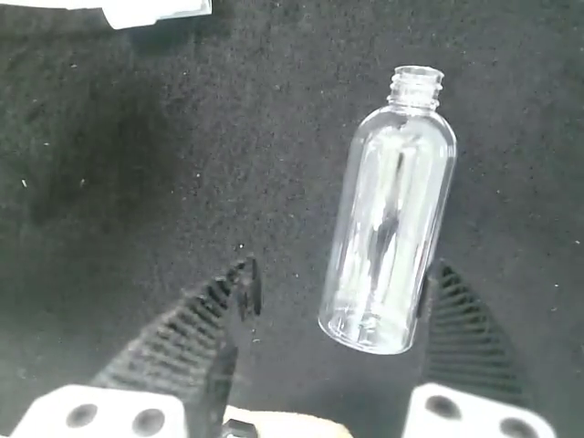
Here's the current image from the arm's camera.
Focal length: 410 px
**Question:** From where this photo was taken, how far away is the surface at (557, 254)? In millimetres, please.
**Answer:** Roughly 194 mm.

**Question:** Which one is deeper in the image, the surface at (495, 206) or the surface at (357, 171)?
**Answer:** The surface at (495, 206).

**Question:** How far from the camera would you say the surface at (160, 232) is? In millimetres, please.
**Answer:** Roughly 198 mm.

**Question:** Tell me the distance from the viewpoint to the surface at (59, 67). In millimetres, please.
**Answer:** Roughly 186 mm.

